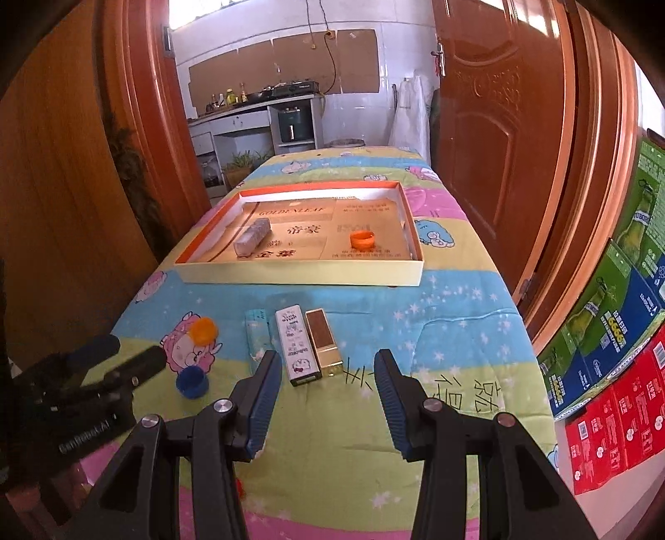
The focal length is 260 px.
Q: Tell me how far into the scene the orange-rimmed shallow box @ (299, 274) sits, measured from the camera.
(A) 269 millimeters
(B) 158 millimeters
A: (A)
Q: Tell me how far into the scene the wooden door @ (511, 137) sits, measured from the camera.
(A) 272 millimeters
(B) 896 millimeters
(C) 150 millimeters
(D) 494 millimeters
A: (D)
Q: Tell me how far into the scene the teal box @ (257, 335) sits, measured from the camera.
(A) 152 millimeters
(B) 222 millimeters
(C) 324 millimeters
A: (B)
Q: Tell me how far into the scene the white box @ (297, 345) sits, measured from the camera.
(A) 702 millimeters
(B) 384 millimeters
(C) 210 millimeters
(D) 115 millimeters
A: (C)
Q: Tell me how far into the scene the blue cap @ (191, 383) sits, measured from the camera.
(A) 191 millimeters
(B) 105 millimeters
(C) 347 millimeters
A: (A)
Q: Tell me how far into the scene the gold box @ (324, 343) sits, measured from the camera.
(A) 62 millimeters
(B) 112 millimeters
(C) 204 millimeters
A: (C)
